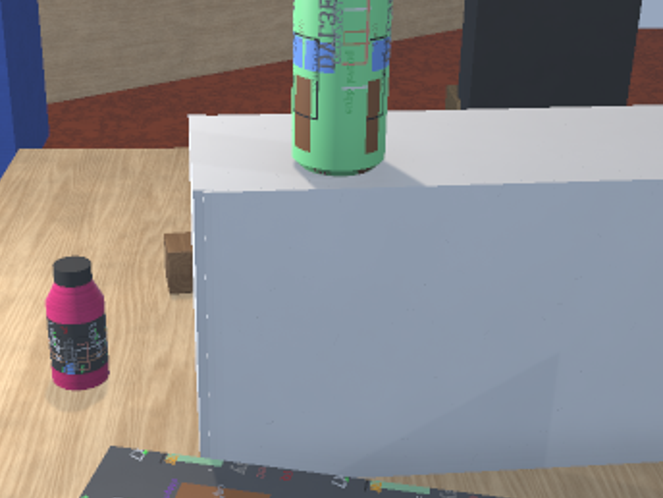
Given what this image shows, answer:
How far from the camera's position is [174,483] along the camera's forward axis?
2.100ft

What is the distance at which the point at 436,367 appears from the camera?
0.712 m

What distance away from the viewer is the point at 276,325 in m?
0.681

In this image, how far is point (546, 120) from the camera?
2.574ft

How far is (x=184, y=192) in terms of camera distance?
4.037 feet

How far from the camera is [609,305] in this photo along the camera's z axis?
0.711 m

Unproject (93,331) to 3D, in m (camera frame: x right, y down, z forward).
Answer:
(-0.188, 0.065, 0.817)

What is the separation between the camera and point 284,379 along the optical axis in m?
0.699

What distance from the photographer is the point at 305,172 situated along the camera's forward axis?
2.203 feet

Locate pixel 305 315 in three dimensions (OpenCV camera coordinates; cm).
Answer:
(-1.7, 4.3, 68.1)

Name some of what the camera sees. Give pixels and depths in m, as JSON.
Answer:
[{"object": "bottle", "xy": [76, 327], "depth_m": 0.808}, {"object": "jar", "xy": [342, 51], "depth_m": 0.627}]
